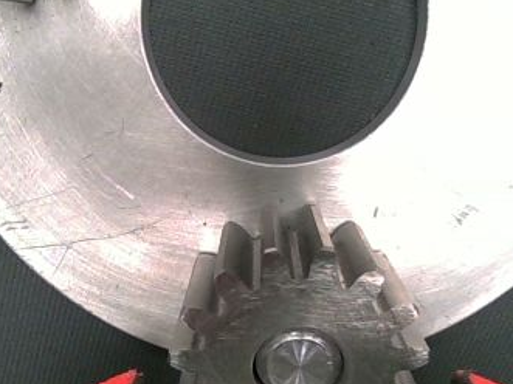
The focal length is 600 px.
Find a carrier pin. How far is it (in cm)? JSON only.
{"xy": [299, 366], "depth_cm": 9.5}
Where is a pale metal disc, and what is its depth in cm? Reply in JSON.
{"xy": [53, 132], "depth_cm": 11.4}
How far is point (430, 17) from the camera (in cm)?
10.6
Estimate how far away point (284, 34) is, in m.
0.113
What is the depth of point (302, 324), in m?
0.092
